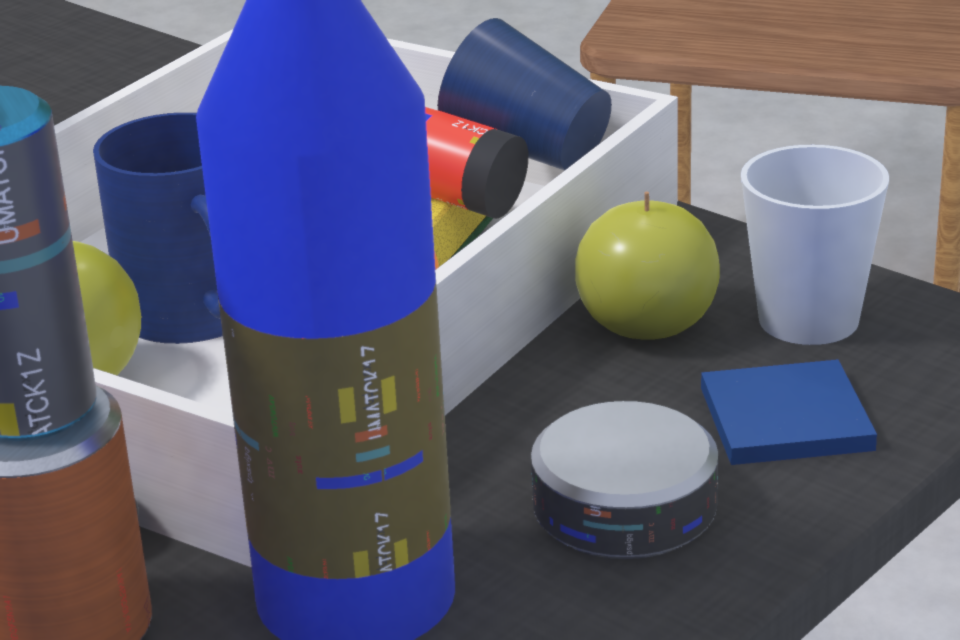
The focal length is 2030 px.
The mug @ <161, 224> or the point at <366, 433>: which one is nearer the camera?
the point at <366, 433>
Ranking the point at <574, 254> and the point at <738, 508> by distance from the camera, which comes out farther?
the point at <574, 254>
Find how much deeper the point at <550, 151> is than the point at <260, 50> in this image. Use cm.
38.0cm
Need to know if the cup @ <525, 94> is further from the camera than the point at <103, 601>.
yep
